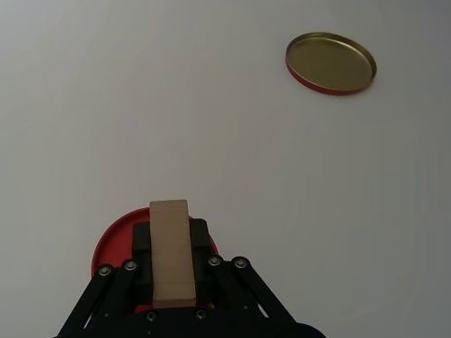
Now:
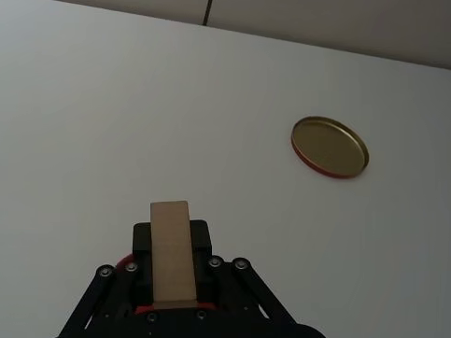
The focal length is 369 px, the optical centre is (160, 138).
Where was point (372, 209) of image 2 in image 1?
[387, 121]
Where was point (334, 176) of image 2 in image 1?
[341, 94]
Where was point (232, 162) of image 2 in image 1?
[226, 100]
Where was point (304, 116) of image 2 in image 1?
[298, 35]
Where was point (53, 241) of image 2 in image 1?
[45, 219]
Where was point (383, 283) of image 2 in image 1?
[411, 197]
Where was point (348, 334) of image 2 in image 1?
[382, 258]
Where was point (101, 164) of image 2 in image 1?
[83, 129]
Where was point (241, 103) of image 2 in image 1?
[226, 35]
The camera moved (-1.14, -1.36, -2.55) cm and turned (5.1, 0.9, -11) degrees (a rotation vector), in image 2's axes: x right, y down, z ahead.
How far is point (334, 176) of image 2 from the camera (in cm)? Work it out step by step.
Same point in image 1: (341, 94)
Lens distortion: small
Corrected for the turn = (341, 94) rotated by (-5.1, -0.9, 11) degrees = (335, 161)
Shift in y = 161 - 176 = -15 px
Pixels from centre = 161 - 138 = 23 px
Depth = (focal length * move down - pixels from centre * move ahead) / shift = (369 * (-1.36) - 23 * (-2.55)) / (-15) = (-501.84 - (-58.65)) / (-15) = -443.19 / (-15) = 29.5 cm
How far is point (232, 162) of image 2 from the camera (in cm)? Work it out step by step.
Same point in image 1: (226, 100)
Lens distortion: small
Corrected for the turn = (226, 100) rotated by (-5.1, -0.9, 11) degrees = (223, 145)
Shift in y = 145 - 162 = -17 px
Pixels from centre = 145 - 138 = 7 px
Depth = (focal length * move down - pixels from centre * move ahead) / shift = (369 * (-1.36) - 7 * (-2.55)) / (-17) = (-501.84 - (-17.85)) / (-17) = -483.99 / (-17) = 28.5 cm
